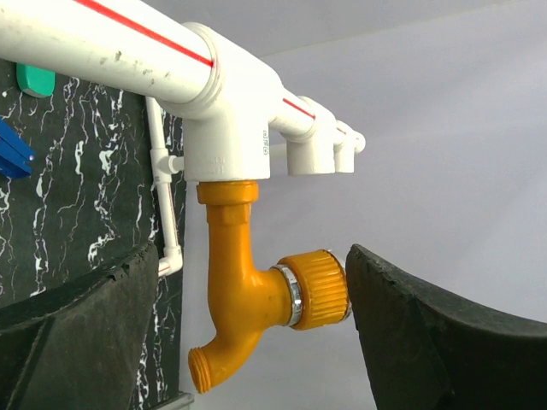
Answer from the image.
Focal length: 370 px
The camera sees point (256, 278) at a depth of 16.9 centimeters.
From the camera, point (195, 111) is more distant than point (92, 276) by 3.2 centimeters.
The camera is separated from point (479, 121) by 64.5 centimeters.
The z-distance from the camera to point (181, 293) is 75.6 centimeters.
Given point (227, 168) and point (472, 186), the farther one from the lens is point (472, 186).
